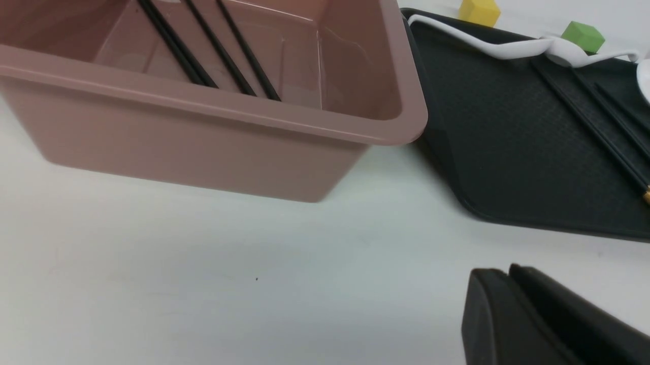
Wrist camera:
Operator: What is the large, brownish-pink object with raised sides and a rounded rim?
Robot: It is an open plastic bin or tub.
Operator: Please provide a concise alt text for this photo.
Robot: A brownish-pink bin and a black tray, both holding assorted items, rest on a white surface.
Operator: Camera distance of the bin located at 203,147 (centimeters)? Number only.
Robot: 23.5
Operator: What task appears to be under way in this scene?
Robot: The task appears to involve moving or sorting items between two containers, although the photo does not confirm this.
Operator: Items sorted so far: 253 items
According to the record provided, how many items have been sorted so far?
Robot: A total of 253 items have been sorted so far.
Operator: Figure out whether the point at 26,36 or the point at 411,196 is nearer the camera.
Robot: point at 26,36
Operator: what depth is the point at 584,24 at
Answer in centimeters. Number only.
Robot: 60.0
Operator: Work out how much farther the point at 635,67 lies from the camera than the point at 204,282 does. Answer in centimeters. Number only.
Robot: 35.6
